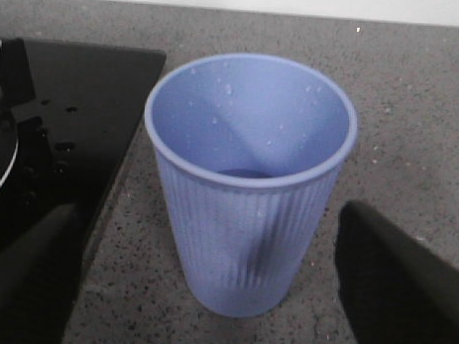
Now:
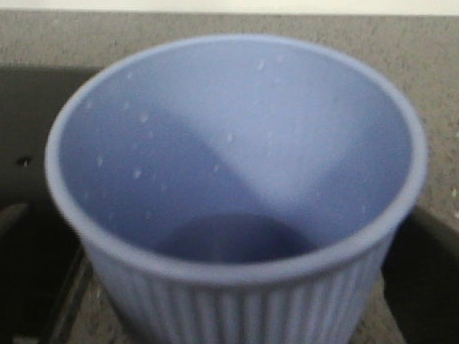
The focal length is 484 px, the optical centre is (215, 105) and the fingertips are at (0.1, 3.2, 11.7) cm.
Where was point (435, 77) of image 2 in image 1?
[379, 69]
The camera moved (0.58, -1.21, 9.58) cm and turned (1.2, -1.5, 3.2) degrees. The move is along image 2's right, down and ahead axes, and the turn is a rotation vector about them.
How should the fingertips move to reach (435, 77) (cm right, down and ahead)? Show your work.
In image 1: (379, 69)
Lens distortion: small
With the camera's turn undone = (379, 69) rotated by (-1.2, 1.5, -3.2) degrees = (391, 69)
Shift in x = 391 - 435 = -44 px
Pixels from centre = 391 - 215 = 176 px
Depth = (focal length × move right - pixels from centre × move ahead) / shift = (484 × 0.58 - 176 × 9.58) / (-44) = (280.72 - 1686.08) / (-44) = -1405.36 / (-44) = 31.9 cm
Right of the camera ≈ 14.4 cm
Down from the camera ≈ -1.8 cm
Offset = (right, down, depth) - fingertips = (14.4, -1.8, 31.9) - (0.1, 3.2, 11.7) = (14.3, -5.0, 20.2) cm
Between the fingers? no
